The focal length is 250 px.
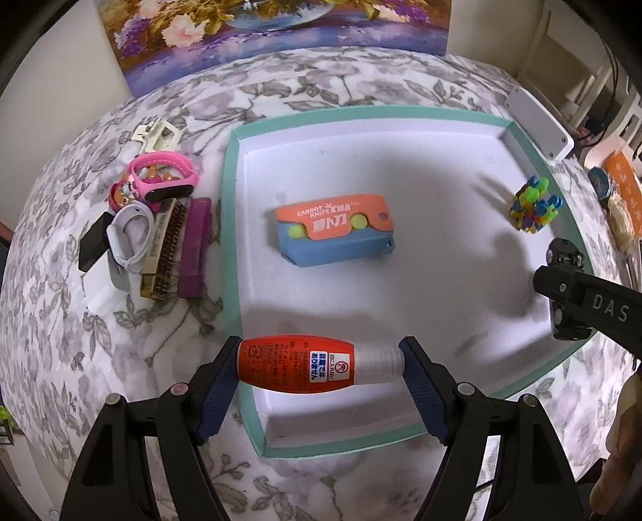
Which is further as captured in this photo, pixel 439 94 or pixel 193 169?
pixel 439 94

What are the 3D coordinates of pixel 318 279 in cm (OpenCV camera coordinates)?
(-0.1, 0.3, 15.8)

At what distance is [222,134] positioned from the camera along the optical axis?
0.679ft

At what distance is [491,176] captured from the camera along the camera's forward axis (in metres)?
0.178

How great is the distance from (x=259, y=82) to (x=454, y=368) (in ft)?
1.217

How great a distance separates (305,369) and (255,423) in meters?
0.056

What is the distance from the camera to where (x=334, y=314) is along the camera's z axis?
15.1cm

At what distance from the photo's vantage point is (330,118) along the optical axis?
0.581ft

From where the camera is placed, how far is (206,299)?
6.35 inches

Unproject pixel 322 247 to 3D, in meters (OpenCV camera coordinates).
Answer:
(0.001, -0.016, 0.143)

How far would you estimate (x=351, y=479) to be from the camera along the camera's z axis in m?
0.119

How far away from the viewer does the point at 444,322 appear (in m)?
0.145

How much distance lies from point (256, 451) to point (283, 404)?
0.038 m

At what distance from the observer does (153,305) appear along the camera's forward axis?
162 mm

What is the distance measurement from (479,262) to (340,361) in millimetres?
131

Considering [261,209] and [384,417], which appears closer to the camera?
[384,417]

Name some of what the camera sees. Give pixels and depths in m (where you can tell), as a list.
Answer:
- orange-and-blue carrot knife toy (335, 230): 0.144 m
- flowered desk (60, 341)
- tray (230, 256): 0.142 m
- red glue bottle (295, 368): 0.097 m

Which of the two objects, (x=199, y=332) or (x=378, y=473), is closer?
(x=378, y=473)
